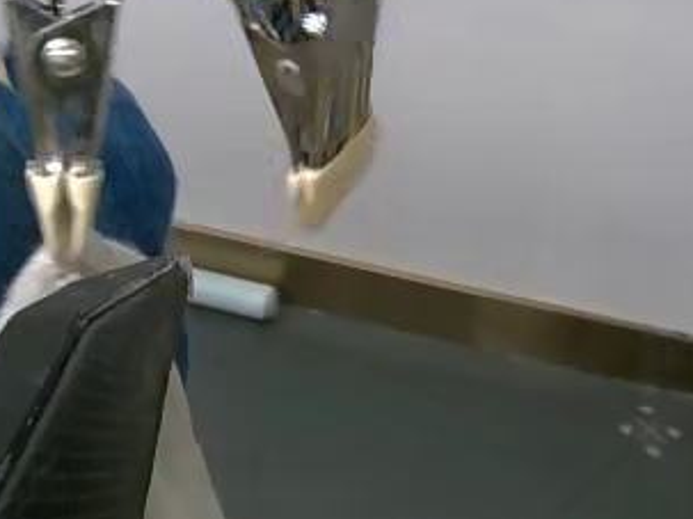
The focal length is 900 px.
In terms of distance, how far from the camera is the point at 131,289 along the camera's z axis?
0.093 meters

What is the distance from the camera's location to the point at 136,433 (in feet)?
0.297

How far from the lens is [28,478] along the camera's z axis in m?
0.068

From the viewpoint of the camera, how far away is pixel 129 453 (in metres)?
0.088
